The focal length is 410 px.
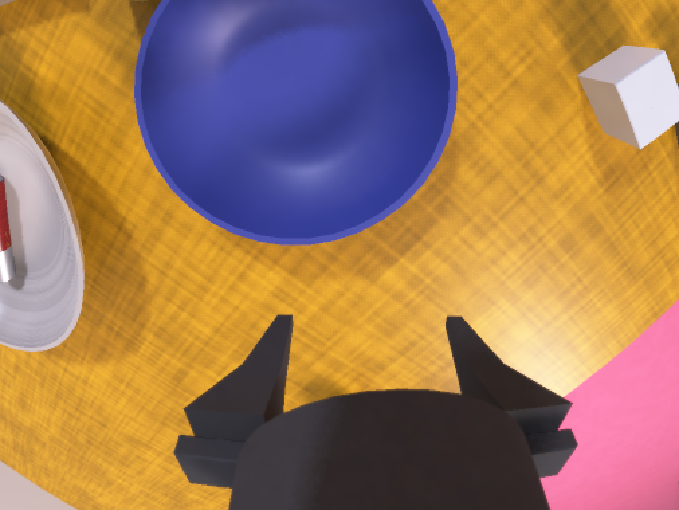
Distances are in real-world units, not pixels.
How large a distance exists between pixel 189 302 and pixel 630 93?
244mm

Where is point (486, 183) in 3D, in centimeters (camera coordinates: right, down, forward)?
(7.0, -3.5, 18.5)

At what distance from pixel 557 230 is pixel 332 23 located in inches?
5.96

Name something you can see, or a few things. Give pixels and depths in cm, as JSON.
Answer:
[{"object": "bowl", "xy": [295, 87], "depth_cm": 16.3}, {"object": "cube", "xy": [634, 94], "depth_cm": 12.9}]

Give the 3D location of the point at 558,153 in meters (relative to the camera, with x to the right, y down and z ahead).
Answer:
(0.107, -0.050, 0.176)

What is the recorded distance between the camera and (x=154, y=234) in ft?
0.665

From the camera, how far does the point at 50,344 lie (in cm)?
19.6

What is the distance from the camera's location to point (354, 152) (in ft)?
0.568

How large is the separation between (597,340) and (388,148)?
0.641 feet

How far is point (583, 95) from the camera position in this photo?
0.161 meters

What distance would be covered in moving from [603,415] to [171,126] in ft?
5.875

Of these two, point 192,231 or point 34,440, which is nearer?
point 192,231

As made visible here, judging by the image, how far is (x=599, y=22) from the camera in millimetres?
143

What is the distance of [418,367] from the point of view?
24.2 centimetres

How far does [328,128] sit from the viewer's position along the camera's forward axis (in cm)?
17.2

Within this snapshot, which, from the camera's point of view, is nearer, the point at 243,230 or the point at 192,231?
the point at 243,230

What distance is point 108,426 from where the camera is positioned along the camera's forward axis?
290mm

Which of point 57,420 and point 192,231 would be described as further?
point 57,420
